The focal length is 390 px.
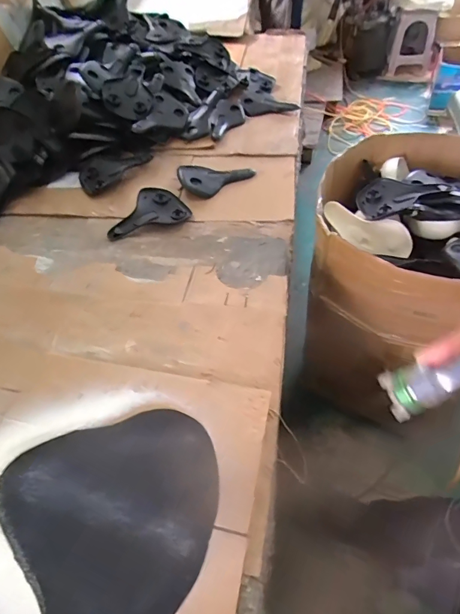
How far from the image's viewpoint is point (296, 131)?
4.949ft

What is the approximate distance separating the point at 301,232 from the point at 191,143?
2.812 feet

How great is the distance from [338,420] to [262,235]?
789 millimetres

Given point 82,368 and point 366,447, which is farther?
point 366,447

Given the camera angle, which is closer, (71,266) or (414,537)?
(71,266)

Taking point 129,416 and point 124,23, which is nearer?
point 129,416

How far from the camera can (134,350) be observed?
0.808 metres

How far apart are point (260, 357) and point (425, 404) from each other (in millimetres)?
507

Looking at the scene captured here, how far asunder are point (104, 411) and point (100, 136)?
42.70 inches

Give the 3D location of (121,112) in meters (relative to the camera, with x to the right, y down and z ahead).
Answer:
(-0.392, -0.704, 1.400)

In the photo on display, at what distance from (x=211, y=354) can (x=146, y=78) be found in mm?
1271

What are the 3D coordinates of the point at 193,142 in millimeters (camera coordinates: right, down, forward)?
(-137, -622, 1461)

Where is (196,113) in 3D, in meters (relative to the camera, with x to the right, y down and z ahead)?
(-0.130, -0.759, 1.513)

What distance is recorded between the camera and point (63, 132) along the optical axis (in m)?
1.381

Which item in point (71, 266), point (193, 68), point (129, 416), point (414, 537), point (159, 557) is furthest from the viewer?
point (193, 68)

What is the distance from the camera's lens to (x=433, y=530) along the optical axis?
1209 mm

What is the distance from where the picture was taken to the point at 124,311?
888mm

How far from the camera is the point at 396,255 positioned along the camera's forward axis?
1.082 meters

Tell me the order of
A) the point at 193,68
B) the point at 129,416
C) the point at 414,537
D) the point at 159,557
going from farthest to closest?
the point at 193,68 → the point at 414,537 → the point at 129,416 → the point at 159,557

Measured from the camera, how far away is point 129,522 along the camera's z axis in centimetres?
61.7

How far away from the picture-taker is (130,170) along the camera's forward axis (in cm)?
137.6

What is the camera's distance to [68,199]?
128.9 centimetres

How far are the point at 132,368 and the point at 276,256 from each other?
0.477m
